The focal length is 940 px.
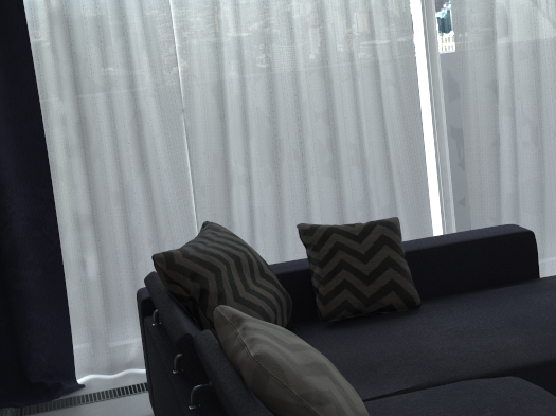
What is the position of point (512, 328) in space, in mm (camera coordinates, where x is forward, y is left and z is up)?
(3241, -800, -409)

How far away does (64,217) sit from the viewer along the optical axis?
403 cm

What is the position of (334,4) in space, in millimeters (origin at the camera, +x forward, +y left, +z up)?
(4211, -257, 929)

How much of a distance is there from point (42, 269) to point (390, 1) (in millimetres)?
1952

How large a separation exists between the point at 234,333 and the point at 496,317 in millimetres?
1275

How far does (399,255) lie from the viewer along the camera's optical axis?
3.61 metres

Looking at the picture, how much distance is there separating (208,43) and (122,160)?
2.07ft

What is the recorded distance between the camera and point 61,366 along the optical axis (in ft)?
13.4

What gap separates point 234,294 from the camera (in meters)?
3.15

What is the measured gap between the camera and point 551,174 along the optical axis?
455 cm

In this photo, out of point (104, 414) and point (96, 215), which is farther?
point (96, 215)

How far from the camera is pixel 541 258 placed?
179 inches

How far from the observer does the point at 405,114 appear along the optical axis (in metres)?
4.34

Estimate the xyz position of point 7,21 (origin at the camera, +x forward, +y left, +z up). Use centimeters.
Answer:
(378, 111, 76)

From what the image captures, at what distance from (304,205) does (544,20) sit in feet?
4.80

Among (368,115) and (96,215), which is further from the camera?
(368,115)

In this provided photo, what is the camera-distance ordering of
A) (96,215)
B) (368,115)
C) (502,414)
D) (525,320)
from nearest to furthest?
(502,414) → (525,320) → (96,215) → (368,115)

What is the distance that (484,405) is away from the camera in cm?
268

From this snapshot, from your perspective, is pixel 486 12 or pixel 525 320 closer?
pixel 525 320

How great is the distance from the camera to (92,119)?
4.01 m

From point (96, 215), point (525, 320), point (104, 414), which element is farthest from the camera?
point (96, 215)

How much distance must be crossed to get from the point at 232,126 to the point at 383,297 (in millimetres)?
1138

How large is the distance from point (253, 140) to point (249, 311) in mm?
1250
